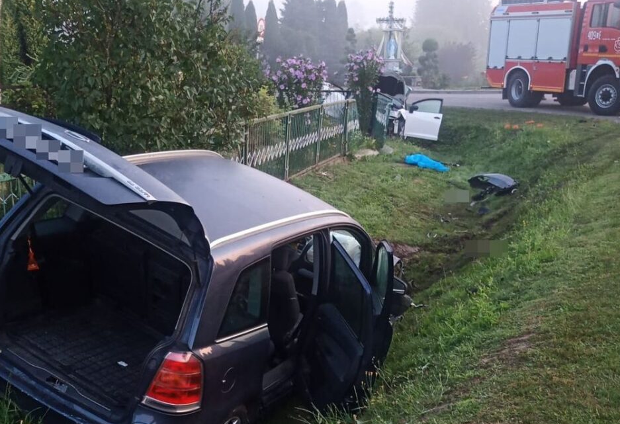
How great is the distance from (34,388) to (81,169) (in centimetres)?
133

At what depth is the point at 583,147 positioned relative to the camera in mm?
11957

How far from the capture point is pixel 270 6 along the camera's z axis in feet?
187

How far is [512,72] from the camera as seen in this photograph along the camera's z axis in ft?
64.1

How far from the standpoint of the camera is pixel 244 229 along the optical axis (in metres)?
3.13

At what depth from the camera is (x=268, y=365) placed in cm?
352

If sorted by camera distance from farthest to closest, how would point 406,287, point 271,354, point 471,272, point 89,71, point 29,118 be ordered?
point 471,272, point 406,287, point 89,71, point 271,354, point 29,118

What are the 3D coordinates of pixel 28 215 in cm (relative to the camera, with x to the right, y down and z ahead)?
(-164, 2, 343)

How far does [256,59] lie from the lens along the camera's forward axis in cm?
652

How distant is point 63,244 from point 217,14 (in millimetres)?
2443

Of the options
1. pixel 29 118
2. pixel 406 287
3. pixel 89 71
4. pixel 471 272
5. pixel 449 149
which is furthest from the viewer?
pixel 449 149

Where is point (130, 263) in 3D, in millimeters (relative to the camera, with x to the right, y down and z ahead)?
(-1177, 337, 3861)

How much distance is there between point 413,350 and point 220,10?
3299mm

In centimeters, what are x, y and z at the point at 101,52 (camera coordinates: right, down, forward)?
(-157, -120, 442)

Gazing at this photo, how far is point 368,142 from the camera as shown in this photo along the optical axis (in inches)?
500

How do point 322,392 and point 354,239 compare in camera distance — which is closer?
point 322,392

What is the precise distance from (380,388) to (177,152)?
2105 mm

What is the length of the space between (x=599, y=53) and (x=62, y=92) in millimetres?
15506

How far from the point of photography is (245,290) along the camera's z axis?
10.2 feet

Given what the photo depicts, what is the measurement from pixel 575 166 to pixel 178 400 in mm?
9385

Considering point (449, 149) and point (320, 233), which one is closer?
point (320, 233)

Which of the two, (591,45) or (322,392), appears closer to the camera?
(322,392)

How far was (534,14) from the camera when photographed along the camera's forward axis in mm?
18264
